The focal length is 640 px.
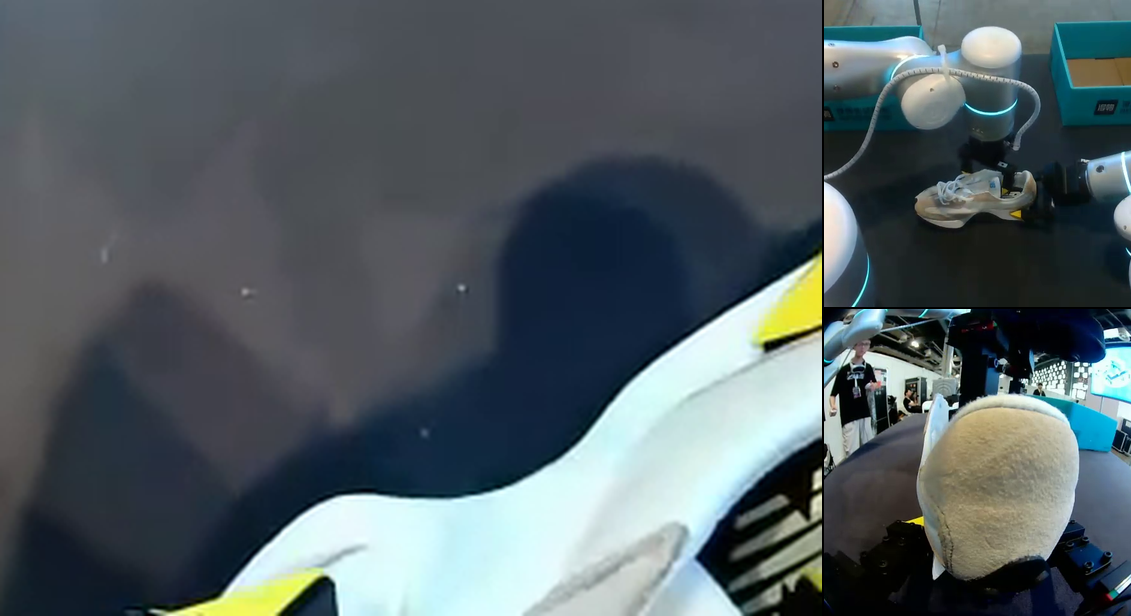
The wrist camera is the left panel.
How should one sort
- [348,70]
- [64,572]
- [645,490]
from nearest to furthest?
[645,490], [348,70], [64,572]

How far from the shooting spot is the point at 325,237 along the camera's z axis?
0.18 meters

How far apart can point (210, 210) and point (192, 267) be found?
18 millimetres

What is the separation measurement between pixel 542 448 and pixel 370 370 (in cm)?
5.1

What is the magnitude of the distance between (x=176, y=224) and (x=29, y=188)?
7.9 cm

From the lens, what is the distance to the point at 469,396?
0.17 m

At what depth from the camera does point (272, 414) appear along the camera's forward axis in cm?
18.2

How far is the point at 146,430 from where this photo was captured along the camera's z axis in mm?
193

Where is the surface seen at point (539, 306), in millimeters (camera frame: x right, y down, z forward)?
(33, 0, 165)

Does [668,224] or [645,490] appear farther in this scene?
[668,224]

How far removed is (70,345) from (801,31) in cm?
25.4

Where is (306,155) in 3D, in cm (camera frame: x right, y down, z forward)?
(-3.1, -4.4, 18.1)

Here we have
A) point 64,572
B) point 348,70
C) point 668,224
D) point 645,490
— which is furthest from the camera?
point 64,572

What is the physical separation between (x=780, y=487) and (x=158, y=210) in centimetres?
19.0

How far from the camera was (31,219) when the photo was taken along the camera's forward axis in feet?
0.68

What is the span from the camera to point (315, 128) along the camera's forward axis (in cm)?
18.1

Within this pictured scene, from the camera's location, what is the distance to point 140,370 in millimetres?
193

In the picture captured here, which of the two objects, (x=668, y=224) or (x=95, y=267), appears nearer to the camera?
(x=668, y=224)

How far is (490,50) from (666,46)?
49 millimetres

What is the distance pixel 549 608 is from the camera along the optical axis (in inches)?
2.97

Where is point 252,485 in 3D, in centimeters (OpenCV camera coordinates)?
(-4.9, 5.1, 18.3)

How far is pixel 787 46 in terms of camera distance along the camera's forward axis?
0.15 m

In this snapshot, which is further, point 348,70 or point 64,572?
point 64,572
